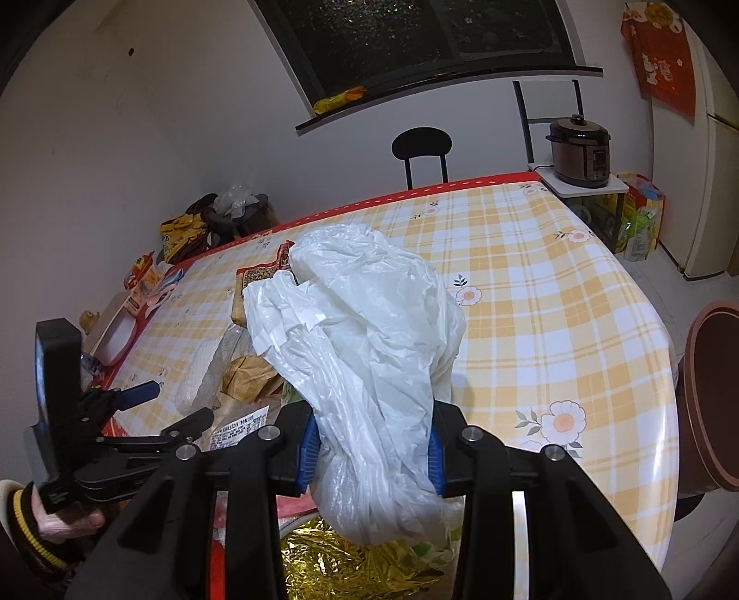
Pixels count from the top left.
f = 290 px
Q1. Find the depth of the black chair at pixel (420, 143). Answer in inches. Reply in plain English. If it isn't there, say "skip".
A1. The camera sees the black chair at pixel (420, 143) at a depth of 34.7 in.

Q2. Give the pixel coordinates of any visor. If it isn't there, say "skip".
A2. skip

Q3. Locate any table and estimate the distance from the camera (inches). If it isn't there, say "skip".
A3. (554, 300), 9.9 in

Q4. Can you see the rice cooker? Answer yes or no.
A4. yes

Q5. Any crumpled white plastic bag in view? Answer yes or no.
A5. yes

